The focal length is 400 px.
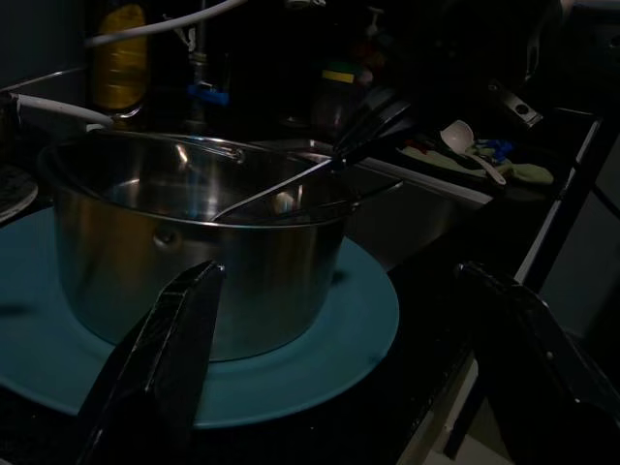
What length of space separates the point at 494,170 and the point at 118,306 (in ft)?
2.262

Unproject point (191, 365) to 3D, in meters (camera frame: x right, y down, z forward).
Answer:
(-0.026, 0.029, 0.079)

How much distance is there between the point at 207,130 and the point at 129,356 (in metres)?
0.614

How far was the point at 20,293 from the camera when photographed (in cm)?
17.9

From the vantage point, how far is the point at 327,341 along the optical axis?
193 millimetres

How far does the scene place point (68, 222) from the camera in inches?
6.19

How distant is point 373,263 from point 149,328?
198 millimetres

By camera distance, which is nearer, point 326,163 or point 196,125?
point 326,163

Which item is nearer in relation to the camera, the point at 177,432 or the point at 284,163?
the point at 177,432

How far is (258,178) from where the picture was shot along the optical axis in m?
0.254

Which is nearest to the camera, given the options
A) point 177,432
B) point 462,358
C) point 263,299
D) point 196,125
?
point 177,432

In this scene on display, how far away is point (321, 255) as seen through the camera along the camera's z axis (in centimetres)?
18.0

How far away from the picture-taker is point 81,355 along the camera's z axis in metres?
0.159

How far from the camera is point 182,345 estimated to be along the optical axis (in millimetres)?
76

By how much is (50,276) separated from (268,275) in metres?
0.121

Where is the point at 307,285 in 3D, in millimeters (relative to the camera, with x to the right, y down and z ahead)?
(-4, 29, 181)

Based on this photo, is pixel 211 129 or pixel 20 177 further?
pixel 211 129

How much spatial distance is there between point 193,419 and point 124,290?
95mm

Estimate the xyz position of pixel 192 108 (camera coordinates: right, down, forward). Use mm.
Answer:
(-197, -181, 617)

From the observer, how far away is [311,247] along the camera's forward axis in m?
0.170

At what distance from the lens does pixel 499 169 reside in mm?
714

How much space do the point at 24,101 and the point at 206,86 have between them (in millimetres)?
271

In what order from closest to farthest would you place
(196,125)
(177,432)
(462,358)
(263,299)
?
(177,432) < (263,299) < (462,358) < (196,125)
